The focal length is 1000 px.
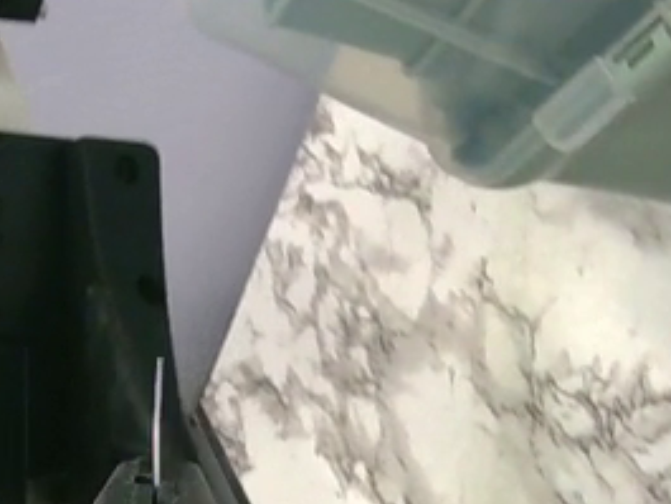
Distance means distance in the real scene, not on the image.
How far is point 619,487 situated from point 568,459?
3.0 cm

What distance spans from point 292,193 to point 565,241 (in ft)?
0.945

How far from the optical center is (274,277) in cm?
68.3

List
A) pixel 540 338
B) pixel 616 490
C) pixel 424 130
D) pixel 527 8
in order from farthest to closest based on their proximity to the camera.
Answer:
pixel 540 338
pixel 616 490
pixel 424 130
pixel 527 8

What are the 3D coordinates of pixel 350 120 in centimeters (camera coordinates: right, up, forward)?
(0.8, 8.2, 64.2)

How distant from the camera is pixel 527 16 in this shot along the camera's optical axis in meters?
0.265

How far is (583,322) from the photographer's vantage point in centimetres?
41.3

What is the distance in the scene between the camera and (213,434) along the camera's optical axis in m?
0.713

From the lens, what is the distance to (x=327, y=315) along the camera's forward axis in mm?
603

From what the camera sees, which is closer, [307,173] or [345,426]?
[345,426]

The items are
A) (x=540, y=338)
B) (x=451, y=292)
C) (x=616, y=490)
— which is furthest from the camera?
(x=451, y=292)

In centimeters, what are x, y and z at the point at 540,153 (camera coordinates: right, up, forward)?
(5.5, 2.6, 28.3)

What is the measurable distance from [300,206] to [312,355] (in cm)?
11.8

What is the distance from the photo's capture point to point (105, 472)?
0.207 metres

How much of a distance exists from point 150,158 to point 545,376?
0.234m

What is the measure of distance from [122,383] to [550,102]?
0.143 metres

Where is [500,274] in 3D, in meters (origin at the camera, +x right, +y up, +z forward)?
(0.074, -0.011, 0.469)

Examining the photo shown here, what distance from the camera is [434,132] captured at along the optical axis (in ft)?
0.991

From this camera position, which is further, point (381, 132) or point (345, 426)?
point (381, 132)

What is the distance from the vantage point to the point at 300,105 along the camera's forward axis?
2.443 feet

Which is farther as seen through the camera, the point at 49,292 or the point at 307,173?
the point at 307,173

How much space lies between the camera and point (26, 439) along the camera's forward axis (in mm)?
227

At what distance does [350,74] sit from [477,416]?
22.7cm
